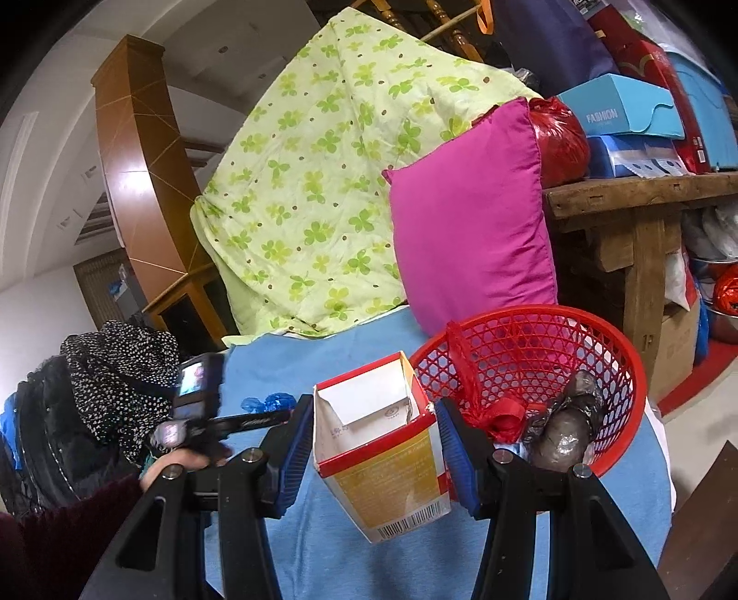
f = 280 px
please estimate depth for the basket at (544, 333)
29.7cm.

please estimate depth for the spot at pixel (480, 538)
21.0cm.

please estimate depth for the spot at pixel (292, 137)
97.4cm.

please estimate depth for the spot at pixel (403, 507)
10.5cm.

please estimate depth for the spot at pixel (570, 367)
27.2cm.

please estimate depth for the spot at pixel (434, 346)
32.0cm.

